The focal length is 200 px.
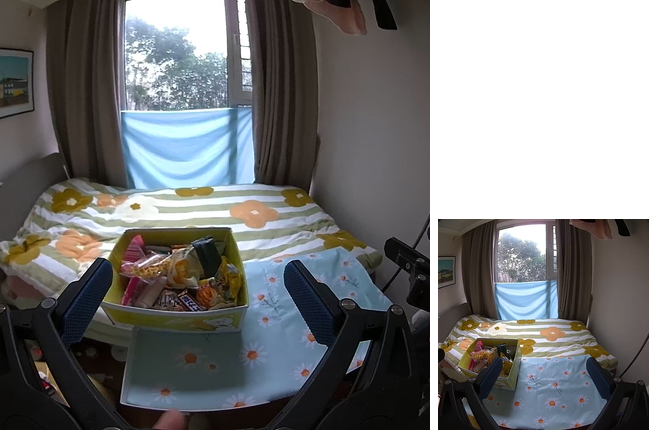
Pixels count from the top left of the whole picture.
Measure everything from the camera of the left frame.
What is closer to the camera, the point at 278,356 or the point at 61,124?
the point at 278,356

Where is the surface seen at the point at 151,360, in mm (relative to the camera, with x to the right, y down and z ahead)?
(-123, 301, 324)

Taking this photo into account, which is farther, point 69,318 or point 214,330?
point 214,330

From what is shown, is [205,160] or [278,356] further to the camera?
[205,160]

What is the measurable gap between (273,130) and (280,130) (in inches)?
2.75

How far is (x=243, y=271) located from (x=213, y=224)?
689 millimetres

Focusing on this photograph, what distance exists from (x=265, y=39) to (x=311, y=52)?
0.35m

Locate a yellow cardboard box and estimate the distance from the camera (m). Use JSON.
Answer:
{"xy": [173, 318], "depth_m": 0.339}

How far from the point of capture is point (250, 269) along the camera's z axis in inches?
23.02

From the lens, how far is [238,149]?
156.5cm

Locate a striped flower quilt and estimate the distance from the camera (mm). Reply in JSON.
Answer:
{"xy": [199, 212], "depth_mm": 1185}

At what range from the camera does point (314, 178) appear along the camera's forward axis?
1.42 meters

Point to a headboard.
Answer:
[1,212]

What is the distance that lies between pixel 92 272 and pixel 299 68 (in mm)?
1595

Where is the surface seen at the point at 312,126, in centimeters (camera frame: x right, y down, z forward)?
(73.5, -64.0, 127.0)

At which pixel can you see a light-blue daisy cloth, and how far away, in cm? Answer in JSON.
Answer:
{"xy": [269, 318], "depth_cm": 42.7}

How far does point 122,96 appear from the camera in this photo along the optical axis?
4.299 ft

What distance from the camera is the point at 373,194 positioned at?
32.43 inches

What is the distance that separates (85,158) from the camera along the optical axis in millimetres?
1337

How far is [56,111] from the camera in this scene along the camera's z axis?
114.1 cm

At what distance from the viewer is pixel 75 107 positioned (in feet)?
3.82
